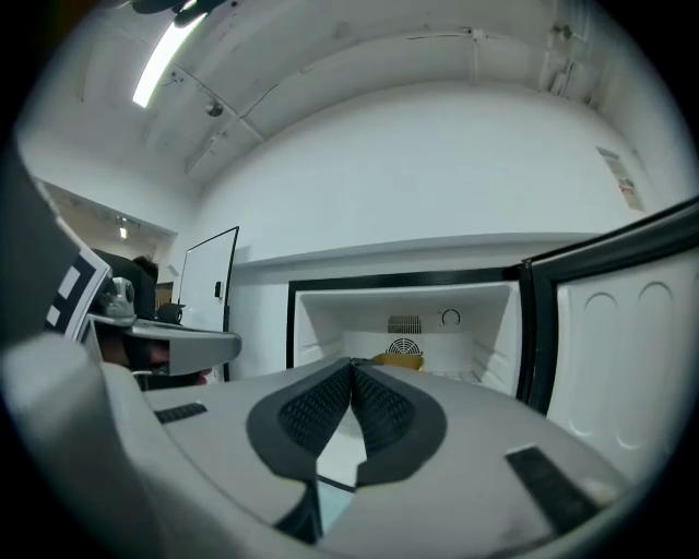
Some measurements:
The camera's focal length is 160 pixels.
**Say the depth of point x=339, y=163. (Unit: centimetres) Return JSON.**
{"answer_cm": 98.1}

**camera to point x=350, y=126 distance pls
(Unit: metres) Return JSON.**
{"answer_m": 1.034}

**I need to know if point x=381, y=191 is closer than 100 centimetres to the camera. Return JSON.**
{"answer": true}

